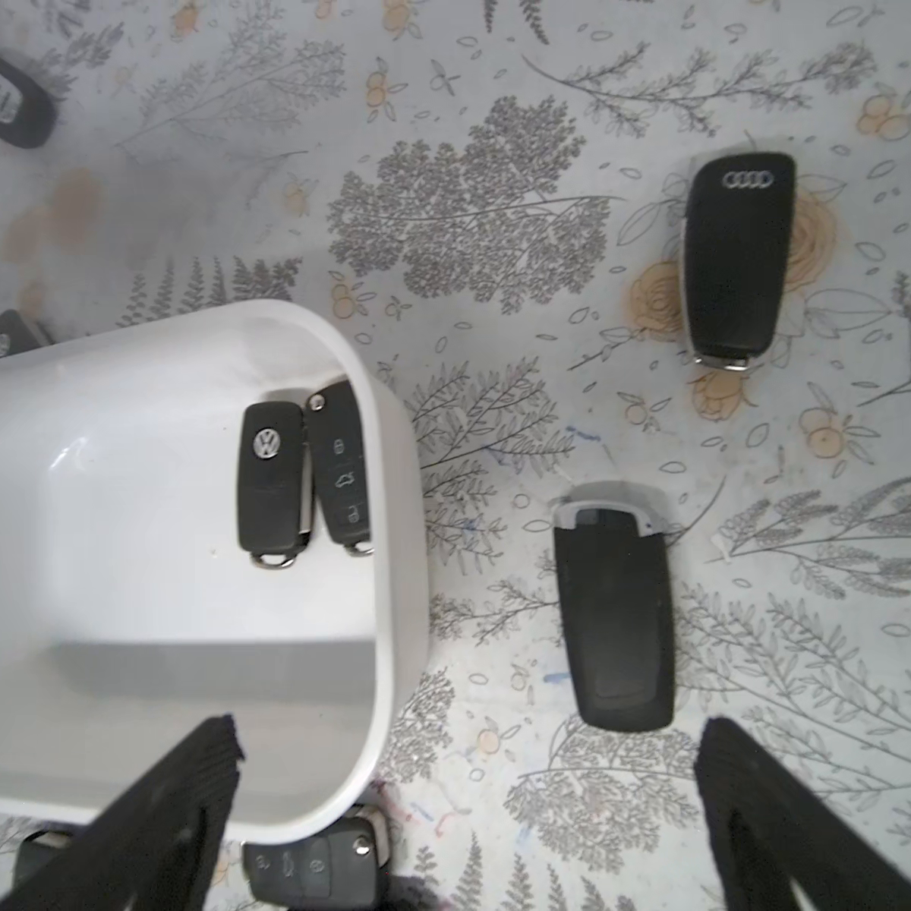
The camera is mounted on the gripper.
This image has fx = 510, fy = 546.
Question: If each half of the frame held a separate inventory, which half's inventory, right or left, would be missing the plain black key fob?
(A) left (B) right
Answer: (A) left

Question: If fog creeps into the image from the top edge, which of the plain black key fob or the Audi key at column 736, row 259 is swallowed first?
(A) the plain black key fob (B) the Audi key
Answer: (B) the Audi key

